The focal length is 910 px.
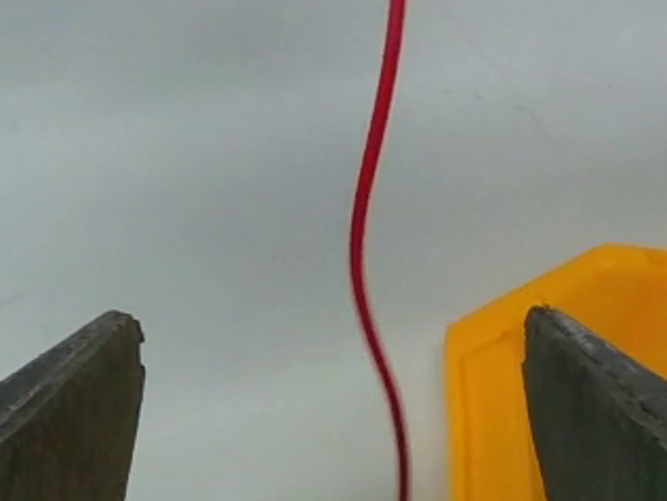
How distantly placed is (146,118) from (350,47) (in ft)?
0.355

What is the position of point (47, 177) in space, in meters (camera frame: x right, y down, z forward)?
(-0.119, -0.030, 0.375)

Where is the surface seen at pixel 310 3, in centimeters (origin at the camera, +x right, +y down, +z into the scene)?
(-1.2, -12.7, 46.2)

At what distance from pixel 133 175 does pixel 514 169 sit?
0.537 feet

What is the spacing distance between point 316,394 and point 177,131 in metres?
0.143

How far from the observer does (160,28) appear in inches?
17.38

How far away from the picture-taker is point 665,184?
39.6 centimetres

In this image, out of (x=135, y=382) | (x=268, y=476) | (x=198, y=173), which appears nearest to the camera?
(x=135, y=382)

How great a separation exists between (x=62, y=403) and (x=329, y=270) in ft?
0.823

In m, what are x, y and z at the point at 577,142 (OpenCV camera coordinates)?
(0.111, -0.049, 0.410)

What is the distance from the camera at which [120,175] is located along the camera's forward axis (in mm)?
379

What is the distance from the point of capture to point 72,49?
428 millimetres

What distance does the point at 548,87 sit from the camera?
433 millimetres

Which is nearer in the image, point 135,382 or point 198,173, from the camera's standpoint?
point 135,382

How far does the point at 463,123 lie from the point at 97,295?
18.1 cm

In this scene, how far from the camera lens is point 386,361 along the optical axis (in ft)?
1.078

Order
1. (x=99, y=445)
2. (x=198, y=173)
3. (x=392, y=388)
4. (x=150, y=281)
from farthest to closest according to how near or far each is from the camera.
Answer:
(x=198, y=173) → (x=150, y=281) → (x=392, y=388) → (x=99, y=445)

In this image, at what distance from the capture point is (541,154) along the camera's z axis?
40.3 centimetres

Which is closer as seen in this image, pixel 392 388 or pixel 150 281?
pixel 392 388

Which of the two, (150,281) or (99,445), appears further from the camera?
(150,281)

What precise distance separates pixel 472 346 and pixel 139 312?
12.5 centimetres

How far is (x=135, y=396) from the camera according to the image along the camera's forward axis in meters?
0.143

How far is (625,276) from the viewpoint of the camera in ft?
0.874
